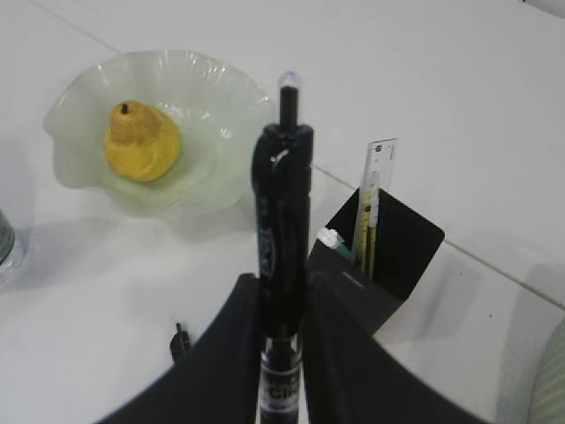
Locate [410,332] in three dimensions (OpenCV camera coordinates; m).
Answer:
(0.111, 0.121, 0.383)

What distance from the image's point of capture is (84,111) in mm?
426

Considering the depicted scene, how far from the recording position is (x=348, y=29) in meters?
0.648

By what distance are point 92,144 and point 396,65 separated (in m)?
0.415

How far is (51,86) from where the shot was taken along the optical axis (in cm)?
49.9

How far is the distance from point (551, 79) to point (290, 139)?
692 millimetres

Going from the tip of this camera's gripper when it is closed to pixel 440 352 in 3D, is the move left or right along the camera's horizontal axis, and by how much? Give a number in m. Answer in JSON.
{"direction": "right", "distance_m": 0.136}

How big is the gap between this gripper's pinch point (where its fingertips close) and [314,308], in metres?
0.027

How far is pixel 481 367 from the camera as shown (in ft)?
1.224

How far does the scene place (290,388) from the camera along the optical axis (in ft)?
0.403

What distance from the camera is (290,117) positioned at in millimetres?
92

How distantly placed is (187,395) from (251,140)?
15.93 inches

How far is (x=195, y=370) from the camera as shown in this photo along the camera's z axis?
2.92 inches

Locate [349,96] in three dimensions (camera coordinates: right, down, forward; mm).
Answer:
(84, -128, 561)

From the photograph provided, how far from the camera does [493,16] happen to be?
72.6 cm

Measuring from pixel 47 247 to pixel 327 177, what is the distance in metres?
0.281

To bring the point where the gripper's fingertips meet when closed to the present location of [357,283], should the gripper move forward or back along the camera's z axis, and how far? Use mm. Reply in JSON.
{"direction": "forward", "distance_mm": 186}

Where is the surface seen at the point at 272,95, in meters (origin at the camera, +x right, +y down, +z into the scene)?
(-0.015, -0.124, 0.541)

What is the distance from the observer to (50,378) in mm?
324

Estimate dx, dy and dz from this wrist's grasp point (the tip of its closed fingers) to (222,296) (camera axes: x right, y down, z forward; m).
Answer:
(-0.052, 0.063, 0.258)

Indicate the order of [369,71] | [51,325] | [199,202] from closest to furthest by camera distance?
[51,325], [199,202], [369,71]

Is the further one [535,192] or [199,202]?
[535,192]

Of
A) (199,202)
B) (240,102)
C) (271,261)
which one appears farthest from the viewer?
(240,102)

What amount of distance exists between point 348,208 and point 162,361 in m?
0.188

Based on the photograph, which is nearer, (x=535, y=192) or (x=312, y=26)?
(x=535, y=192)

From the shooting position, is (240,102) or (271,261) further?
(240,102)

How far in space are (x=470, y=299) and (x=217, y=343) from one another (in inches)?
15.14
